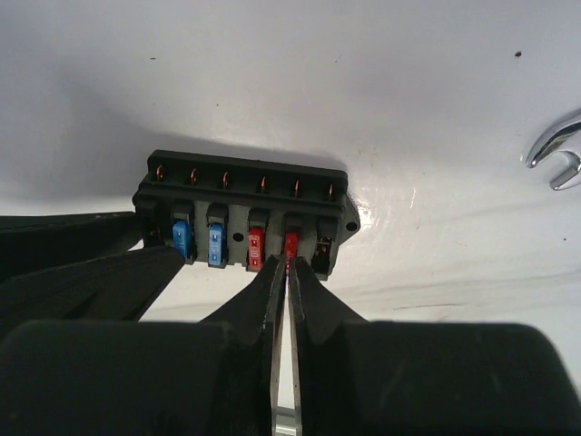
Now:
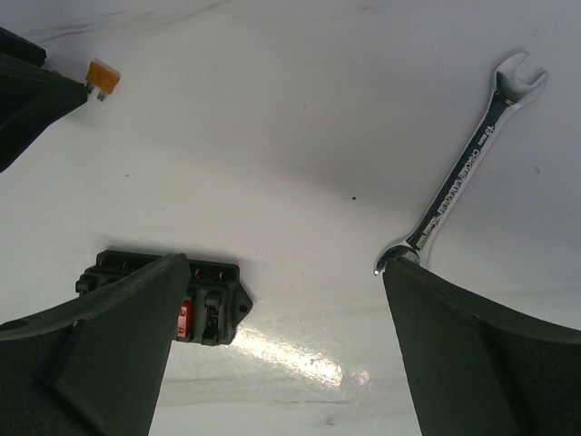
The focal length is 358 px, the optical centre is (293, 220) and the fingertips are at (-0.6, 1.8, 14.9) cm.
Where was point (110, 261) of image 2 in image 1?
[169, 168]
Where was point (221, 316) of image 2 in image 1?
[334, 244]
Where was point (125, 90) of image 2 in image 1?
out of view
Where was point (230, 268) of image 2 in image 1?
[336, 177]
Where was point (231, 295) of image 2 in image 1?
[342, 214]
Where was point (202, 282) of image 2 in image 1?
[307, 201]
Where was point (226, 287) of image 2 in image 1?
[340, 209]
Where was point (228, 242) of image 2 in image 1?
[320, 139]
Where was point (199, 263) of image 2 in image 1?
[292, 171]
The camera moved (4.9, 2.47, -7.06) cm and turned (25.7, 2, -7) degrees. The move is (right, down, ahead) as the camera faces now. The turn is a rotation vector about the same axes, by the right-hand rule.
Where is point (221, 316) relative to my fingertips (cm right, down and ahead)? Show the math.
Same point in image 1: (334, 244)
Lens distortion: small
With the camera's turn undone = (334, 244) rotated by (-25.7, -2, 7) degrees = (312, 427)
Shift in y = 427 − 316 = 111 px
Pixels from centre = 427 − 220 = 207 px
Depth = (focal length × move down − pixels from centre × move ahead) / shift = (358 × 2.47 − 207 × (-7.06)) / 111 = (884.26 − (-1461.42)) / 111 = 2345.68 / 111 = 21.1 cm
Right of the camera = (x − centre x) × depth / focal length = (221 − 293) × 21.1 / 358 = -4.2 cm
Down from the camera = (y − centre y) × depth / focal length = (316 − 220) × 21.1 / 358 = 5.7 cm
From the fingertips = (right, down, depth) − fingertips = (-4.2, 5.7, 21.1) − (-0.6, 1.8, 14.9) = (-3.6, 3.9, 6.2) cm
Between the fingers? no
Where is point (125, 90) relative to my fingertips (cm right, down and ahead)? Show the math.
Same point in image 1: out of view, so can't triangulate
Estimated depth ≈ 22.5 cm
Right of the camera ≈ -10.7 cm
Down from the camera ≈ -8.3 cm
From the fingertips = (right, down, depth) − fingertips = (-10.7, -8.3, 22.5) − (-0.6, 1.8, 14.9) = (-10.1, -10.1, 7.6) cm
Between the fingers? no
